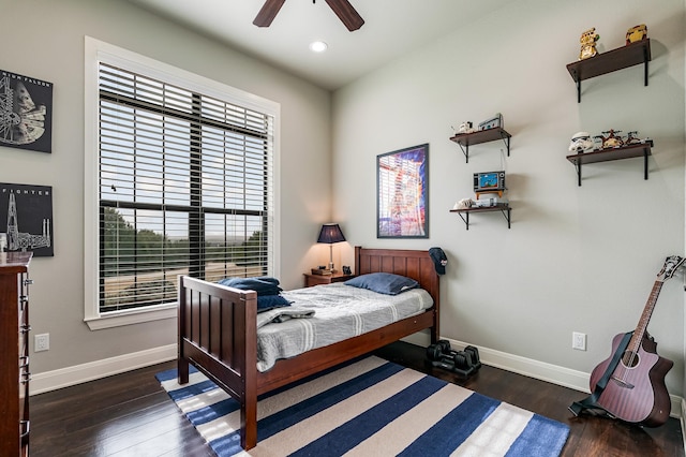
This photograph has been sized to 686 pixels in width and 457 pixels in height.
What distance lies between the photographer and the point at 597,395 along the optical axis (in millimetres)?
2020

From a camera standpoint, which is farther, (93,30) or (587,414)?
(93,30)

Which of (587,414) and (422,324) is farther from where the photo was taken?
(422,324)

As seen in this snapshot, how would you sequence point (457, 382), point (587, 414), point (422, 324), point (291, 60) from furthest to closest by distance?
point (291, 60)
point (422, 324)
point (457, 382)
point (587, 414)

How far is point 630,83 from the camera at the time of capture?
2238 millimetres

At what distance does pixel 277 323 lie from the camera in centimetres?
205

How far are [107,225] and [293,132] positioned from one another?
85.2 inches

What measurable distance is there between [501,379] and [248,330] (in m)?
2.04

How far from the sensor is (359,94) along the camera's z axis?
407 centimetres

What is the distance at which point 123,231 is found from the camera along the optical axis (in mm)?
2770

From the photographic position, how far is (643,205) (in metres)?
2.19

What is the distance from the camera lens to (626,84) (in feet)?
7.39

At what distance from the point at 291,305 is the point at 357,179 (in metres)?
2.11

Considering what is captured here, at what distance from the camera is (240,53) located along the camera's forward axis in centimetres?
349

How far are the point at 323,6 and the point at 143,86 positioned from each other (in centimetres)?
169

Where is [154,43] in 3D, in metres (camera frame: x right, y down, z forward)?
(-1.66, -1.63, 2.91)

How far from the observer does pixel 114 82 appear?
2.71 meters

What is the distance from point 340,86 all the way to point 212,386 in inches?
144

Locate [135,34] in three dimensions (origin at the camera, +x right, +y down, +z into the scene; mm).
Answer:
(-1756, -1638, 2799)

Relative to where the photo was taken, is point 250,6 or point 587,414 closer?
point 587,414

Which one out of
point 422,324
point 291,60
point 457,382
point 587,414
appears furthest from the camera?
point 291,60

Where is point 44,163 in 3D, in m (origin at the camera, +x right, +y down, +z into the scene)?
(-2.15, -0.47, 2.38)

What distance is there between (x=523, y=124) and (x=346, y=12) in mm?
1651
